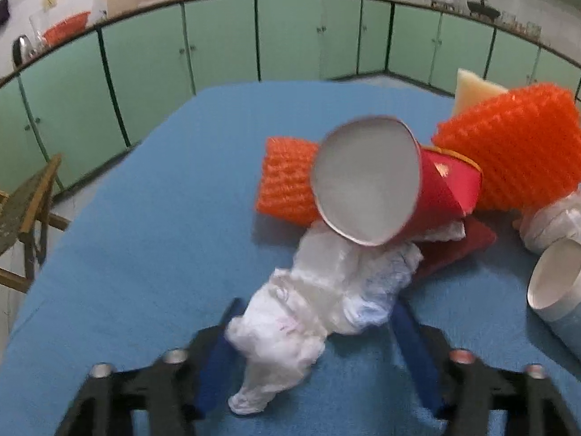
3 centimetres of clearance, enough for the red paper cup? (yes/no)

No.

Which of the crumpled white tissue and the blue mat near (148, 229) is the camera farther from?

The blue mat.

